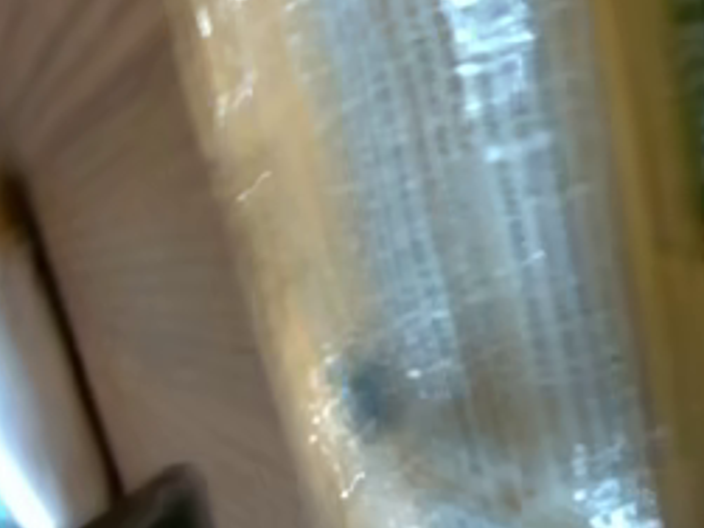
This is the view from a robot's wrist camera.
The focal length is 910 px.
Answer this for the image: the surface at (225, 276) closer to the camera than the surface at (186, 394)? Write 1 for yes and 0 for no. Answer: 1
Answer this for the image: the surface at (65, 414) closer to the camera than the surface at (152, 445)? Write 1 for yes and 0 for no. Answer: 0
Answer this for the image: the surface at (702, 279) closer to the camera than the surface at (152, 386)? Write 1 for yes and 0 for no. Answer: 1
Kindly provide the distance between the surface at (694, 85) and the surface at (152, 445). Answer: 0.271 meters
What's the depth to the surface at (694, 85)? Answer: 0.071 meters
